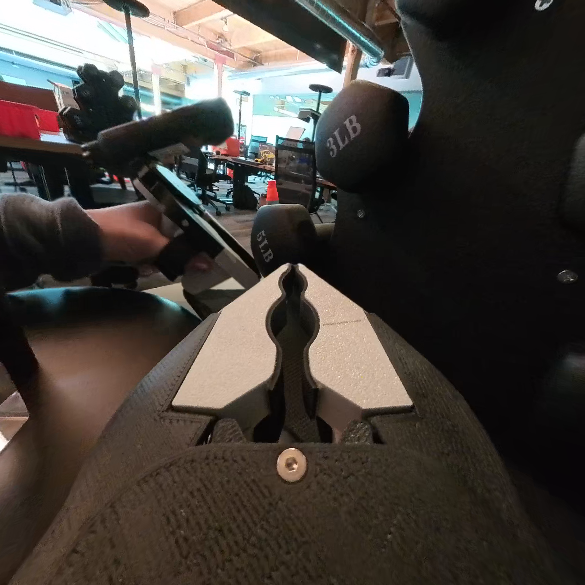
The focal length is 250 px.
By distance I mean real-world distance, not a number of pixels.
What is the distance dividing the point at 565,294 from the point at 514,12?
0.474 ft

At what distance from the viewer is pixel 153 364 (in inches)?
6.61

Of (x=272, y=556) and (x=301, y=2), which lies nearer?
(x=272, y=556)

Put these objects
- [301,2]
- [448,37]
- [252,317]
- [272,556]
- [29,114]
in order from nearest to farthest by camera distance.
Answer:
1. [272,556]
2. [252,317]
3. [448,37]
4. [29,114]
5. [301,2]

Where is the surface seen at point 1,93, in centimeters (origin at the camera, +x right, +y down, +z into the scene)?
(-221.2, -151.9, 193.0)

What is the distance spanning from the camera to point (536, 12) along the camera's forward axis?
0.385 feet

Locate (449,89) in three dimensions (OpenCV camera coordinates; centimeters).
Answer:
(9.3, -12.0, 14.7)

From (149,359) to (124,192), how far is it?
1888 millimetres

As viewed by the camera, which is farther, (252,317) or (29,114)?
(29,114)

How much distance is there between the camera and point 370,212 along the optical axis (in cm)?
20.2

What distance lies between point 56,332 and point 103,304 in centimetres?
4.0

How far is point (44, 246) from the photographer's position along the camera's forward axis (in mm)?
207

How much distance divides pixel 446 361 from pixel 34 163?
4.661 feet

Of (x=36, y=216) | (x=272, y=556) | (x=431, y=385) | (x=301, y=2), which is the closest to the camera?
(x=272, y=556)

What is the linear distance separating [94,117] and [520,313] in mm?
1556

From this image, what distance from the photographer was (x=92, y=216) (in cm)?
22.0

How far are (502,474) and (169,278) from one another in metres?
0.251

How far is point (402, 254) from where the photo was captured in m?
0.192

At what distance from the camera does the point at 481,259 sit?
15.7 centimetres

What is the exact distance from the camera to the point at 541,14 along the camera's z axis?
0.116m

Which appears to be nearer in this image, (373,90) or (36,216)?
(373,90)

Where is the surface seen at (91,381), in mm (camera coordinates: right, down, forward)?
(-117, 52, 151)

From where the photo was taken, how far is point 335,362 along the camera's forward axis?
0.077 m
